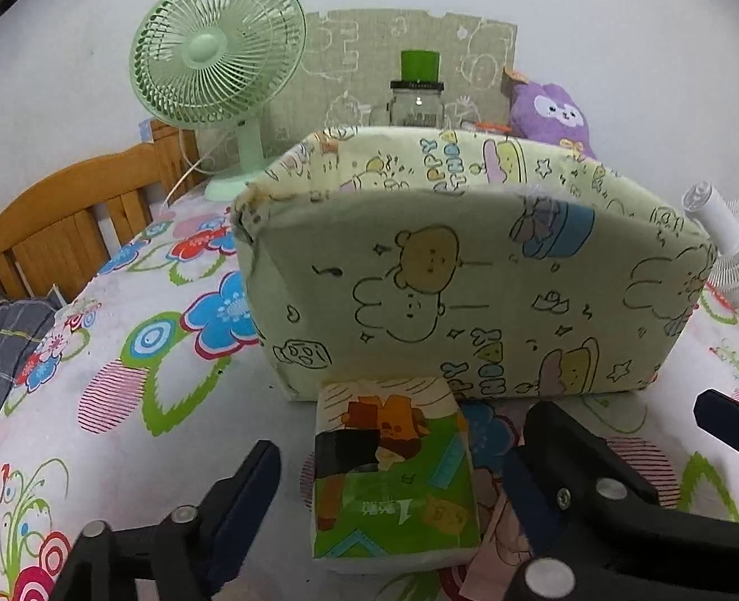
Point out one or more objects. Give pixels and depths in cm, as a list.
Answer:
- green tissue pack (395, 483): 10.1 cm

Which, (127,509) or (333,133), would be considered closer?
(127,509)

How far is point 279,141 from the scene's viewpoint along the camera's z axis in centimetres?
56.0

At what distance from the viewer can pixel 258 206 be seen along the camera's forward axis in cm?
9.4

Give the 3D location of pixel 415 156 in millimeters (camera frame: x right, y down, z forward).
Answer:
(30, -100, 223)

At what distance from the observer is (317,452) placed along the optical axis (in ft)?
0.369

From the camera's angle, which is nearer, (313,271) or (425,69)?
(313,271)

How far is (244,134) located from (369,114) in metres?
0.219

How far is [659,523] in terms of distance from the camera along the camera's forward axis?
0.032 m

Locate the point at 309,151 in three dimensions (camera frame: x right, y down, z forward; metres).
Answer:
(-0.034, -0.084, 0.180)

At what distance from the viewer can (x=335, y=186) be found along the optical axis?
0.230 m

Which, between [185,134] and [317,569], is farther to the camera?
[185,134]

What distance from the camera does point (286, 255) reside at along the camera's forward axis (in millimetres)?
100

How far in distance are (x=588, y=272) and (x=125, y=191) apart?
29.54 inches

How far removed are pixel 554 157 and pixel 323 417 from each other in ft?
0.765

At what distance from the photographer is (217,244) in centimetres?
31.1

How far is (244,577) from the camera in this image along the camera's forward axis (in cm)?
9.0

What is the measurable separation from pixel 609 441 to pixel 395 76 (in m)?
0.588
